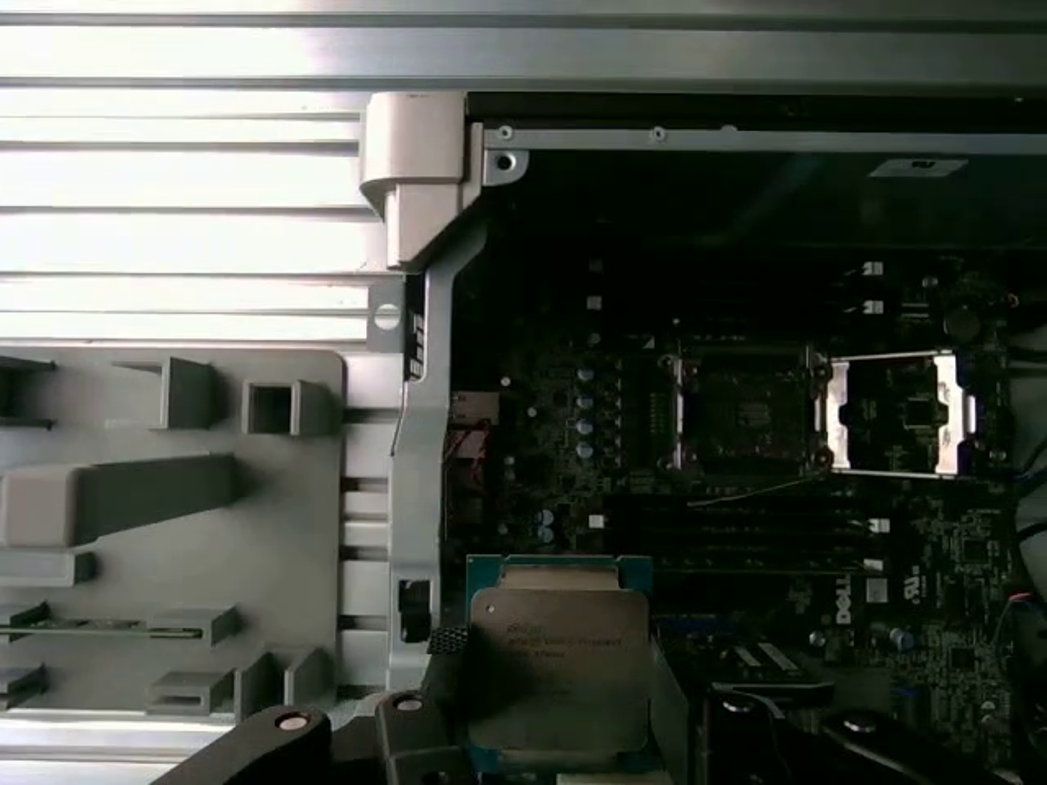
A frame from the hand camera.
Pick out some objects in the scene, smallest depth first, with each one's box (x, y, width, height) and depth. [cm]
black computer motherboard: [445, 240, 576, 525]; 34.9 cm
gray plastic tray: [0, 347, 344, 368]; 37.0 cm

